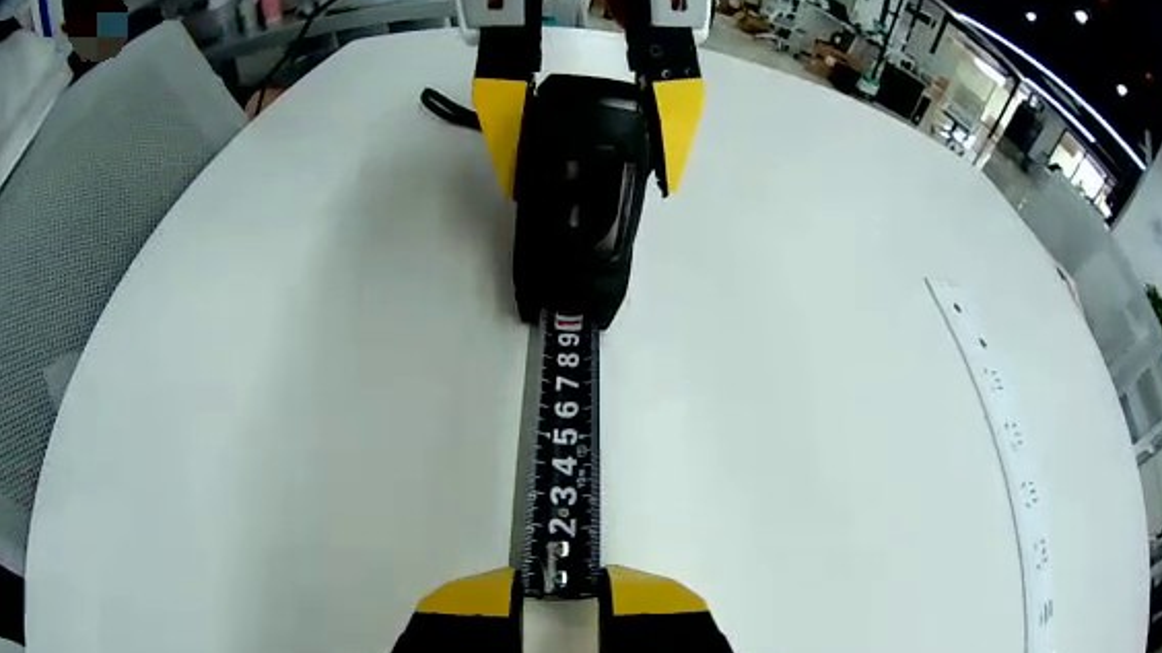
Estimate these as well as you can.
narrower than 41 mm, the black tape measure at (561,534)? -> yes
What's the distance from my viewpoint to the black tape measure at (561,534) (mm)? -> 120 mm
